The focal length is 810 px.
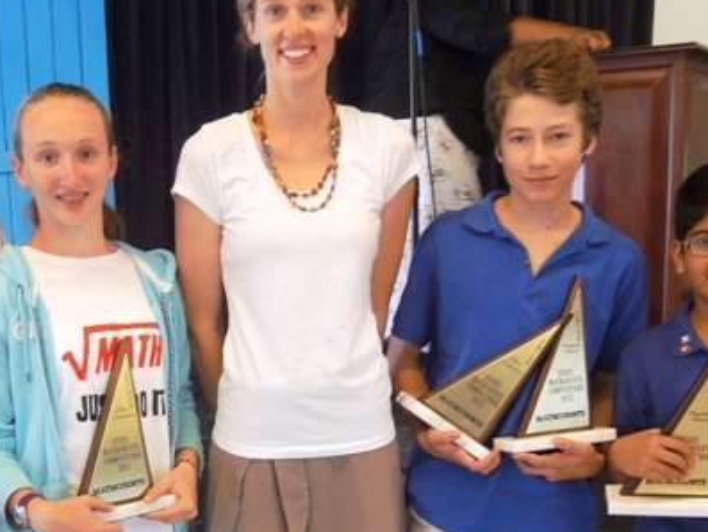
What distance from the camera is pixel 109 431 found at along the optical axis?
1130 millimetres

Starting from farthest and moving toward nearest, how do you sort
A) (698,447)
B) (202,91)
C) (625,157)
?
(202,91) > (625,157) > (698,447)

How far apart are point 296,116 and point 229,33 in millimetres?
2070

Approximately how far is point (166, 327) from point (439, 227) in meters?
0.50

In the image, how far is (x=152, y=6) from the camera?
314cm

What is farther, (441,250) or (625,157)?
(625,157)

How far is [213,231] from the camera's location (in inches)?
51.7

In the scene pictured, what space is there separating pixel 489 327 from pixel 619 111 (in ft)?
3.89

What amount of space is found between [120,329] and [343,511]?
45 cm

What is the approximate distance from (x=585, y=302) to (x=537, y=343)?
0.14 m

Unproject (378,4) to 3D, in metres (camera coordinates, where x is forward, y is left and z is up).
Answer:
(3.32, -0.10, 1.07)

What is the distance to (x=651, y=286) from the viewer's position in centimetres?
237

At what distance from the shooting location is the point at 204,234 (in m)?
1.31

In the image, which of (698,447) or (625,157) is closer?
(698,447)

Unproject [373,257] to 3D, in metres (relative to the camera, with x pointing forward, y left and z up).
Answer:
(1.35, -0.03, 0.01)

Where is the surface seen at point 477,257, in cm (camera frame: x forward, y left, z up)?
(136, -20, 1)

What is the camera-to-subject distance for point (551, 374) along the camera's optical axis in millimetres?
1264

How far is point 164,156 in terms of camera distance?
127 inches

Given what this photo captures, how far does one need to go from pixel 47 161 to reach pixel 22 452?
1.46 ft

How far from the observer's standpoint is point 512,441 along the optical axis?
4.13 ft

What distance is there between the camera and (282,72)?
4.26 feet

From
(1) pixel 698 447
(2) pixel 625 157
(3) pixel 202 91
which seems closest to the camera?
(1) pixel 698 447
